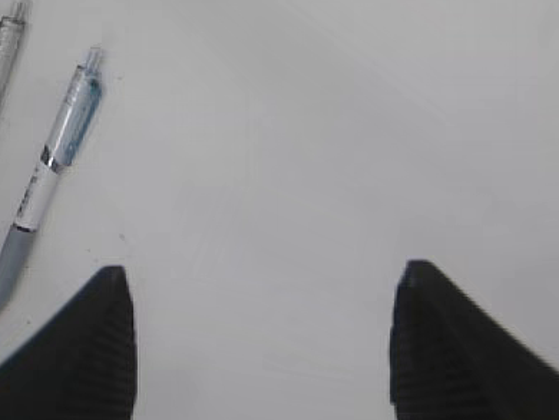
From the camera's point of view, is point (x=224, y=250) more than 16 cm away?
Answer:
Yes.
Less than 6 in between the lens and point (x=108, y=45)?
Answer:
No.
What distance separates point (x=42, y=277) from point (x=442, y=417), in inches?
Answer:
Best guess: 11.8 in.
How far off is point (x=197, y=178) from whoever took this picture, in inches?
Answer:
Around 13.9 in.
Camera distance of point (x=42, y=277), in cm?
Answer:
Somewhere near 36.1 cm.
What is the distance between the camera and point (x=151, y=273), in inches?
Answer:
The depth is 14.2 in.
